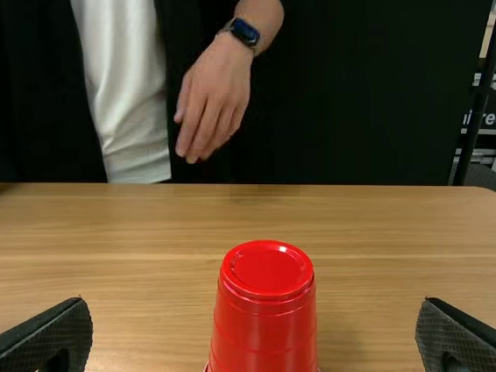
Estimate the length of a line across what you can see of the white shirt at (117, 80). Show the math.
Physical span ≈ 13.9 cm
Endpoints: (87, 86), (165, 71)
Span in the image = √((165 − 87)² + (86 − 71)²) = 79 px
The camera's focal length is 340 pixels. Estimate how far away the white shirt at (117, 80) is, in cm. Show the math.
Distance from the camera = focal length × physical span ÷ span in the image = 340 × 13.9 ÷ 79 = 59.8 cm
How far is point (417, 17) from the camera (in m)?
0.850
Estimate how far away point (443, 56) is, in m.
0.904
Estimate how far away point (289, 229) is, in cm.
48.9
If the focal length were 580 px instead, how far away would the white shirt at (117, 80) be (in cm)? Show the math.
Distance from the camera = focal length × physical span ÷ span in the image = 580 × 13.9 ÷ 79 = 102.1 cm
